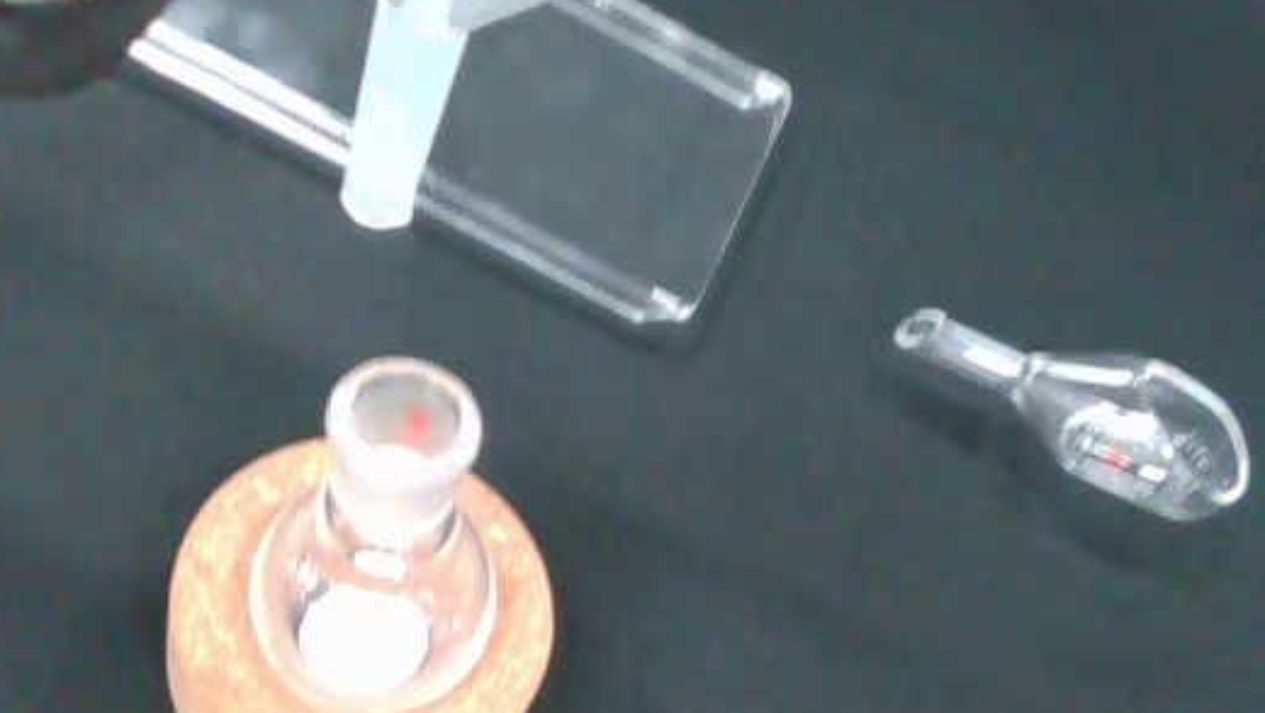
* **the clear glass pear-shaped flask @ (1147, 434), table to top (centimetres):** 2
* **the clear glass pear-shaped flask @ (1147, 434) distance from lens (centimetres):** 42
